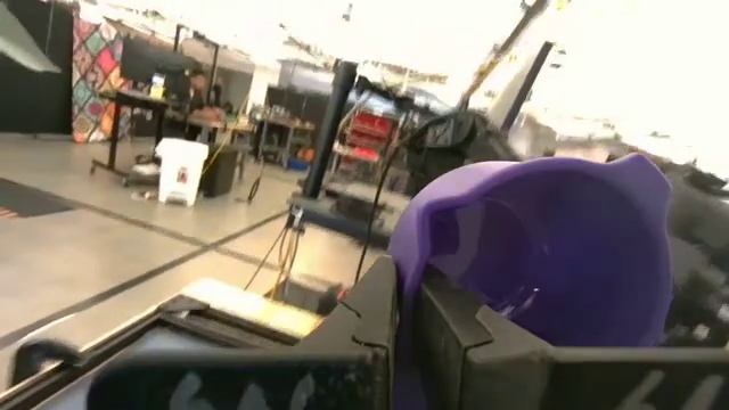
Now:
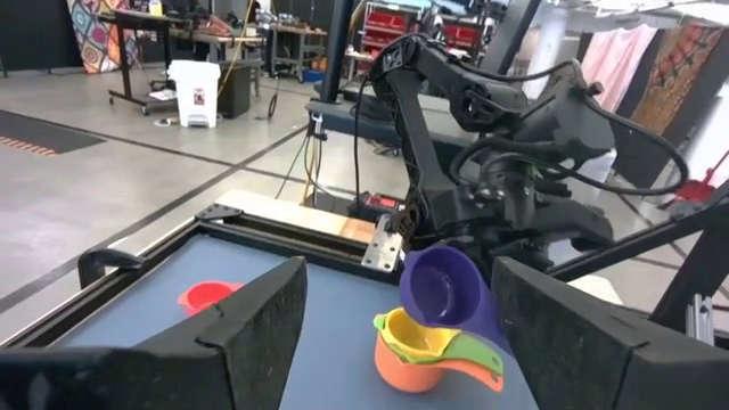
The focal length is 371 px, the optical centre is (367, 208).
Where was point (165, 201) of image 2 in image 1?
[126, 277]
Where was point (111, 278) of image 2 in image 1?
[47, 376]
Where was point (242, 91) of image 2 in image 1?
[226, 172]
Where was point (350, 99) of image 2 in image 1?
[331, 196]
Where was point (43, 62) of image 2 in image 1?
[33, 127]
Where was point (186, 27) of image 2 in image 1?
[182, 110]
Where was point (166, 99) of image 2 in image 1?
[149, 173]
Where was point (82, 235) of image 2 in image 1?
[25, 307]
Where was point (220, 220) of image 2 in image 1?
[183, 313]
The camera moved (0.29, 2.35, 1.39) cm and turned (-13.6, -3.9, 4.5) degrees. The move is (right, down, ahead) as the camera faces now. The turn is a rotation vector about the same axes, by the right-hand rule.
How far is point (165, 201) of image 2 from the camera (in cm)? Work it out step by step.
In image 1: (126, 277)
Lens distortion: small
Without the rotation = (126, 277) rotated by (13.6, 3.9, -4.5) degrees = (167, 204)
Shift in y = 204 − 201 = 3 px, too small to triangulate
Depth by eye ≈ 235.7 cm
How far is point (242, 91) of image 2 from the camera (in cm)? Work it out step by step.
In image 1: (226, 172)
Lens distortion: small
Without the rotation = (226, 172) rotated by (13.6, 3.9, -4.5) degrees = (242, 92)
Shift in y = 92 − 91 = 1 px, too small to triangulate
Depth by eye ≈ 438.8 cm
